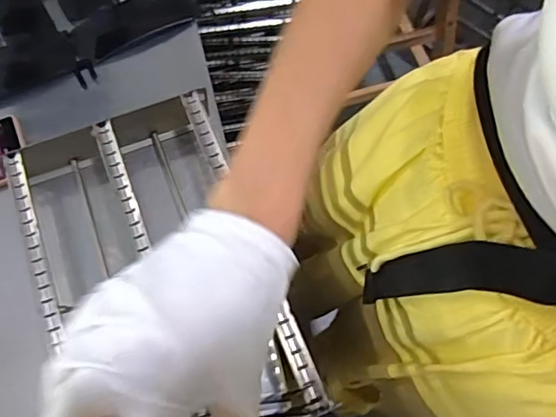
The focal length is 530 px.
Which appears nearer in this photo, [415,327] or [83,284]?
[415,327]

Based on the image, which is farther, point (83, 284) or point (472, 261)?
point (83, 284)

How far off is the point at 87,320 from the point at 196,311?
52 millimetres

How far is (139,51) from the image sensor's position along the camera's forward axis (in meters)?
0.591

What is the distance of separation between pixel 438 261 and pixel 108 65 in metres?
0.412

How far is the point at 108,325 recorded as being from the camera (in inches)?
9.35

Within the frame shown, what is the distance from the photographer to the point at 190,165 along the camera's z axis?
54.1cm

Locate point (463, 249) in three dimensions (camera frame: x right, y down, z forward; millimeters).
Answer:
(118, 26, 360)

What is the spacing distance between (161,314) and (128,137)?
0.333 m

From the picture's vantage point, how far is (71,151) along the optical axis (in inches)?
20.17

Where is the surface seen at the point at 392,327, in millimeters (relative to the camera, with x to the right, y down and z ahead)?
(103, 109, 511)

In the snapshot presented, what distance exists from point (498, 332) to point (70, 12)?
0.637 m

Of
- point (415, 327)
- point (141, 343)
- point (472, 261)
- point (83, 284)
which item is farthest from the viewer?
point (83, 284)

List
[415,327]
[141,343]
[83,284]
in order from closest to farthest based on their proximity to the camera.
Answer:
[141,343]
[415,327]
[83,284]

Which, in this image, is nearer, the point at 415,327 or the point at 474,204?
the point at 474,204

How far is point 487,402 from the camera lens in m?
0.419

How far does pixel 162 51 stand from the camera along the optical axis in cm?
59.9

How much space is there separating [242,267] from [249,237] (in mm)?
18

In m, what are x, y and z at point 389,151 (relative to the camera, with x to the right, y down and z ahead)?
(0.090, -0.048, 0.452)

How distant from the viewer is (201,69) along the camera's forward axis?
61.6 centimetres

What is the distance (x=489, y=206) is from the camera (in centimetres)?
35.3

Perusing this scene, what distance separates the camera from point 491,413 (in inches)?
16.71

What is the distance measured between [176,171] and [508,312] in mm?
322
